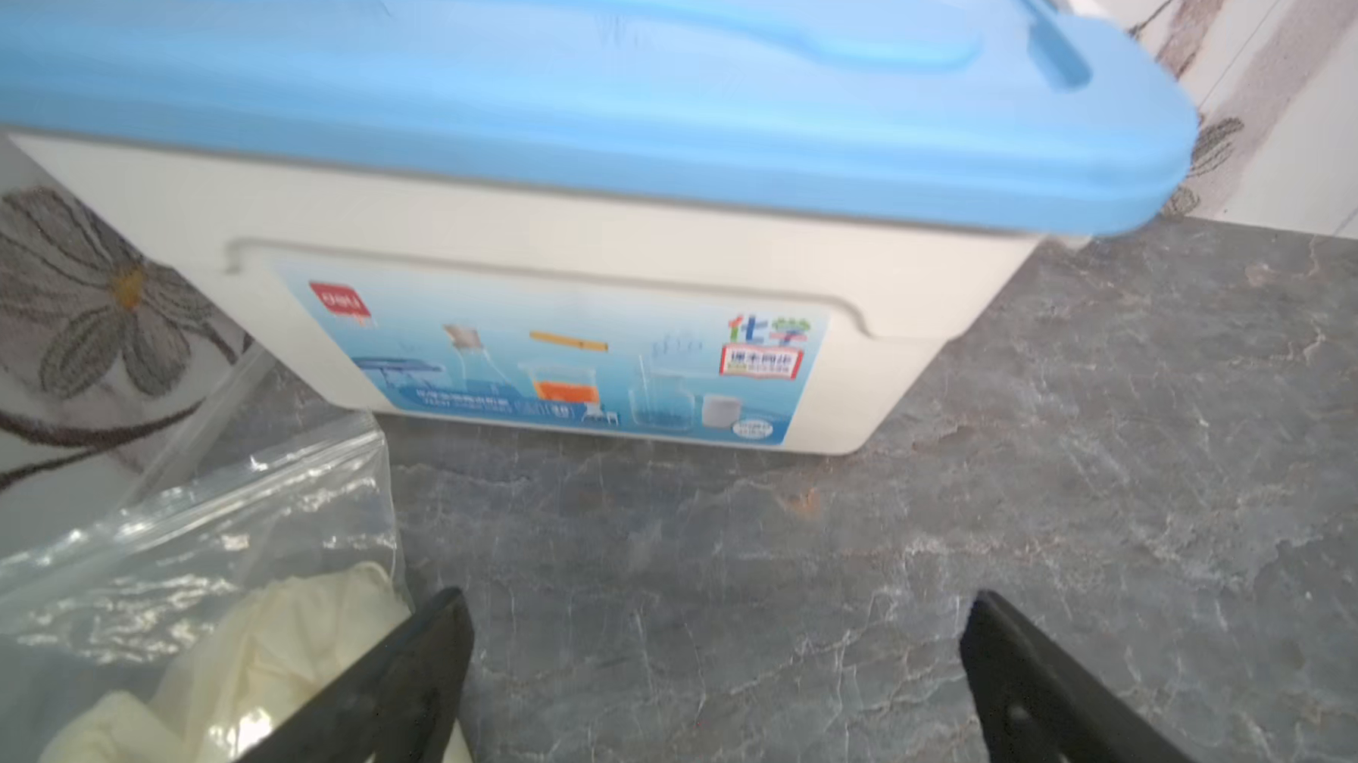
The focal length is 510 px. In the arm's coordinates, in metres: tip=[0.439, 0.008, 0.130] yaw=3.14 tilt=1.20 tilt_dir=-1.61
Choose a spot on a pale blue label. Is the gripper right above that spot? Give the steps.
Pale blue label: pixel (555, 361)
Going straight down, the gripper lands at: (679, 714)
Error right in the picture ≈ -0.054 m
Error up in the picture ≈ 0.093 m
Picture right, in the arm's axes = (cos(yaw), sin(yaw)) = (cos(3.14), sin(3.14)) = (-1.000, 0.002)
Picture up, in the arm's axes = (-sin(yaw), cos(yaw)) = (-0.002, -1.000)
Move = error right * picture right + error up * picture up = -0.054 * (-1.000, 0.002) + 0.093 * (-0.002, -1.000) = (0.054, -0.093) m
Goal = tip + move = (0.439, 0.008) + (0.054, -0.093) = (0.493, -0.085) m
Distance to move = sqrt(0.054^2 + (-0.093)^2) = 0.108 m
Lined up (within 0.02 m)? 0.108 >= 0.02, so no
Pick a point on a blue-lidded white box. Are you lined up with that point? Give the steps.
Blue-lidded white box: pixel (572, 250)
Going straight down, the gripper lands at: (679, 714)
Error right in the picture ≈ -0.039 m
Error up in the picture ≈ 0.083 m
Picture right, in the arm's axes = (cos(yaw), sin(yaw)) = (cos(3.14), sin(3.14)) = (-1.000, 0.002)
Picture up, in the arm's axes = (-sin(yaw), cos(yaw)) = (-0.002, -1.000)
Move = error right * picture right + error up * picture up = -0.039 * (-1.000, 0.002) + 0.083 * (-0.002, -1.000) = (0.039, -0.083) m
Goal = tip + move = (0.439, 0.008) + (0.039, -0.083) = (0.478, -0.075) m
Distance to move = sqrt(0.039^2 + (-0.083)^2) = 0.092 m
Lined up (within 0.02 m)? 0.092 >= 0.02, so no
